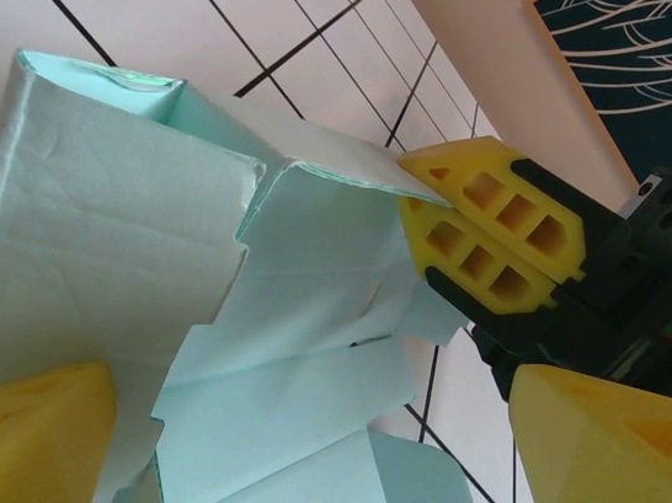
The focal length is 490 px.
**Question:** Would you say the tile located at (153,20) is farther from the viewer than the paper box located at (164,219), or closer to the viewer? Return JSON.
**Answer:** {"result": "farther"}

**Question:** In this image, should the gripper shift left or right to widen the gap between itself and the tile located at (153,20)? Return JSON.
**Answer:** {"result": "right"}

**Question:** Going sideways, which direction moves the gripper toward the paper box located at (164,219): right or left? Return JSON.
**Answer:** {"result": "left"}

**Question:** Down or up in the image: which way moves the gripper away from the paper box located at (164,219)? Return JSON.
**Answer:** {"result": "down"}

